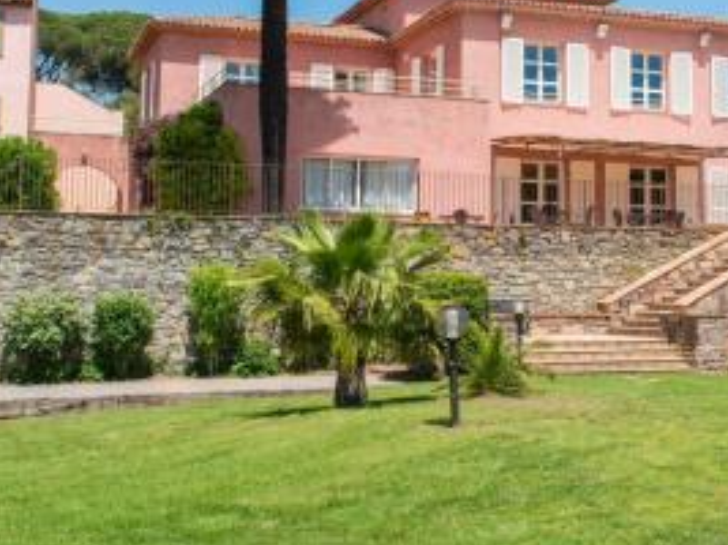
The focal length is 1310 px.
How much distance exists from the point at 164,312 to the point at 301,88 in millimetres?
8824

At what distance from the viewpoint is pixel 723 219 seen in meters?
35.3

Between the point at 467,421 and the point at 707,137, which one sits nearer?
the point at 467,421

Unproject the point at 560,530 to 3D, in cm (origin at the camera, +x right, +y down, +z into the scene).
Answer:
(152, 199, 1015)

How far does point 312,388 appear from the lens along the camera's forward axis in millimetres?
21235

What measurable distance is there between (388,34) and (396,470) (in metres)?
29.1

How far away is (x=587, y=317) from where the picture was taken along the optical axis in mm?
26101

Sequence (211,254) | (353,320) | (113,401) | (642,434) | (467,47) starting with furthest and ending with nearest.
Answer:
(467,47) → (211,254) → (113,401) → (353,320) → (642,434)

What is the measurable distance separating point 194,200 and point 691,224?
12375 mm

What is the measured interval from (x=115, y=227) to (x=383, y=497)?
50.5ft

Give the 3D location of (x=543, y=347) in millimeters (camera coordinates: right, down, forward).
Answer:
(3278, 1362, 23714)

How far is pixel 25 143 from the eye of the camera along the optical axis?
3083cm

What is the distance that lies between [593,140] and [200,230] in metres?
12.9

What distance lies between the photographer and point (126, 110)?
59.1 m

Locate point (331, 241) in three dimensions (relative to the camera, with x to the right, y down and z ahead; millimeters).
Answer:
(-416, -415, 17109)

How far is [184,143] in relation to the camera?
2970cm

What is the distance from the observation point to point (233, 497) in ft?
39.3

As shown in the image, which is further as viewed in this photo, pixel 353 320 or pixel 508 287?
pixel 508 287

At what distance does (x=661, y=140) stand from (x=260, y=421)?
22.5 metres

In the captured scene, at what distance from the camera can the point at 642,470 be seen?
1194 cm

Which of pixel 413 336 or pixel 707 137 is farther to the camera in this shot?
pixel 707 137

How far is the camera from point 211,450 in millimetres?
14530

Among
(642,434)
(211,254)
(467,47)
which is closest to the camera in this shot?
(642,434)
